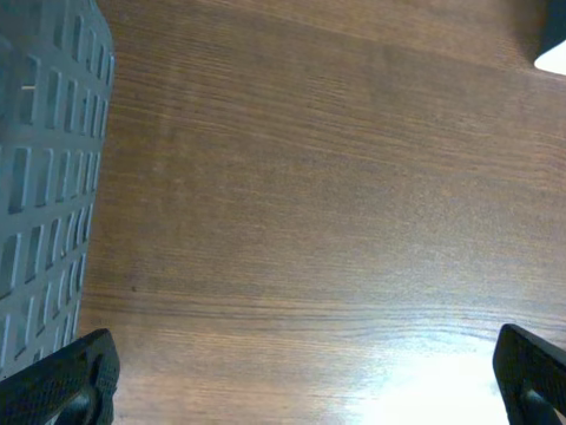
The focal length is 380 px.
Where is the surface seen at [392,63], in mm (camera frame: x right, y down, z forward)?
(100, -136, 343)

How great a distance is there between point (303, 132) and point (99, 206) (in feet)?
0.61

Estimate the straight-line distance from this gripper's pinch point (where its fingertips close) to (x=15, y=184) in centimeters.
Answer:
14.4

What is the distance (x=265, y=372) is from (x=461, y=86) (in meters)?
0.33

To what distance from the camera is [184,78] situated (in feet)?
1.08

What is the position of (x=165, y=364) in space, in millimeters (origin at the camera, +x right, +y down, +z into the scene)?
(-105, 137, 352)

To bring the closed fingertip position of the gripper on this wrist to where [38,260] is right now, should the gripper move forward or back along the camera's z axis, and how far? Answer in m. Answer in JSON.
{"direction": "forward", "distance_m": 0.110}

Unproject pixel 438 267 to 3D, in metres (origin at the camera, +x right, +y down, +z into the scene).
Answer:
(0.153, 0.054, 0.368)

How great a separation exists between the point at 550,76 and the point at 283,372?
39.0 cm

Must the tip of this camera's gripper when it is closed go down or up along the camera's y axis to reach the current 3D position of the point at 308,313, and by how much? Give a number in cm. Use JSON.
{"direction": "down", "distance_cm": 6.1}

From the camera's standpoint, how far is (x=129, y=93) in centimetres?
32.6

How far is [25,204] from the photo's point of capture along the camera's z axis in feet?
0.59

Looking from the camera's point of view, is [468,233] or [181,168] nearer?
[181,168]

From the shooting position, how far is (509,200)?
0.37 meters

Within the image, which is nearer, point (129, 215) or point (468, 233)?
point (129, 215)

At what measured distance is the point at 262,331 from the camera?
358 mm

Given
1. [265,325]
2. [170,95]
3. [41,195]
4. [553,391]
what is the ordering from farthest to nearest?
[265,325]
[170,95]
[41,195]
[553,391]

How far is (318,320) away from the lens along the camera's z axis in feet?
1.19

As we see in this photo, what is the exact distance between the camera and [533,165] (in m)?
0.37

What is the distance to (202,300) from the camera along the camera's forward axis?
35.0 centimetres

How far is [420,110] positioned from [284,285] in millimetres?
206

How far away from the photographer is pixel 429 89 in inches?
13.74

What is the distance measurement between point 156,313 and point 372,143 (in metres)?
0.25

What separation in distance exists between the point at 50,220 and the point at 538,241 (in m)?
0.42

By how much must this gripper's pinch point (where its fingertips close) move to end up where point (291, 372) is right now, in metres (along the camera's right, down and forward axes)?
(0.003, 0.119, 0.270)

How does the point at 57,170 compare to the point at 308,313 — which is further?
the point at 308,313

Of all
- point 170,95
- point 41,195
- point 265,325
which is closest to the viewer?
point 41,195
